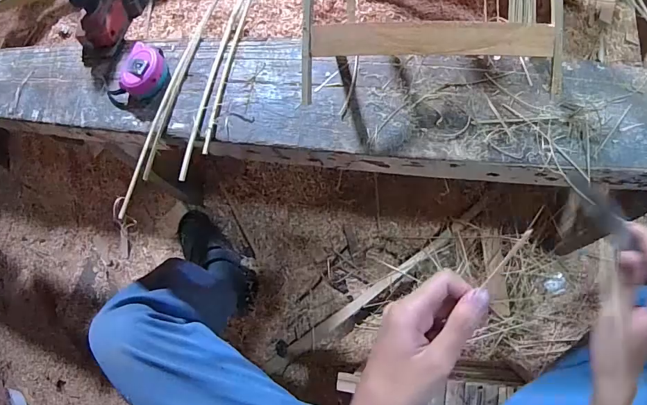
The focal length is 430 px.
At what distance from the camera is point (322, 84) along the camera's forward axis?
1.382ft

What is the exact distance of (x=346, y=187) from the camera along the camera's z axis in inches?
34.91

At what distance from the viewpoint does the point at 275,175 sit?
3.051ft

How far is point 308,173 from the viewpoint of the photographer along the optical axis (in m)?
0.912

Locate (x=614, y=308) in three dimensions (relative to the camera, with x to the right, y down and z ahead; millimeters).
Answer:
(216, 92, 268)

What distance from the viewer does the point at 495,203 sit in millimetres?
805

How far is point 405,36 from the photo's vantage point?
1.058 ft

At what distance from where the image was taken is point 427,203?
2.804 ft

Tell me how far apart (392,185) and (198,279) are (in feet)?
1.398

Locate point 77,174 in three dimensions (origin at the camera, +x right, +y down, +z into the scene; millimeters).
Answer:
(-743, -48, 1114)

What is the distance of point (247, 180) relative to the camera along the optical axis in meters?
0.950

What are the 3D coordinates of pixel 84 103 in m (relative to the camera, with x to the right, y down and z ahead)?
(-0.328, -0.112, 0.495)

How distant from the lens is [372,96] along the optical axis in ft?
1.335

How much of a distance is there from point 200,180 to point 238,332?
13.72 inches

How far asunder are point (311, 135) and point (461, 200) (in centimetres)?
51.0
